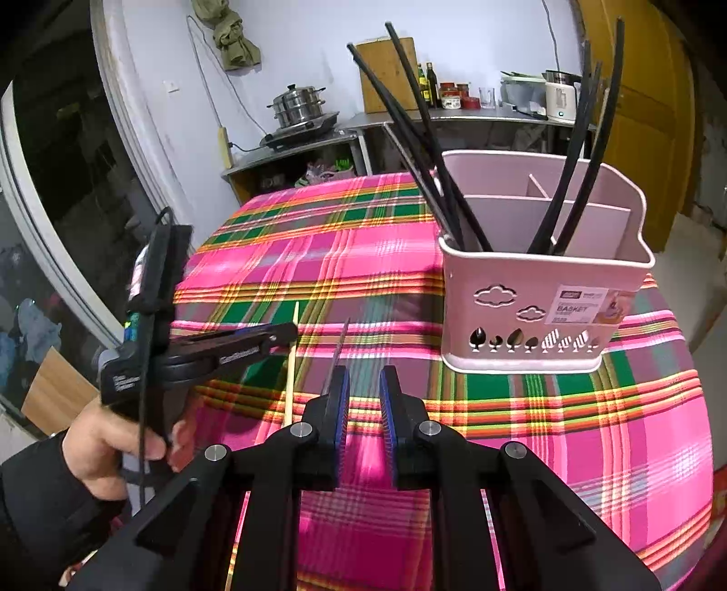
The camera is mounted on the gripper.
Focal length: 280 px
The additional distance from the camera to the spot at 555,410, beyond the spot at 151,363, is 0.039 m.
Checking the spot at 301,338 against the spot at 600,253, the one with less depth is the spot at 600,253.
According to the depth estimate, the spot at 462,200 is 0.155 m from the camera.
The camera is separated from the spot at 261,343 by 0.183 m.
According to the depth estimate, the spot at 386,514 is 0.145 m from the camera.
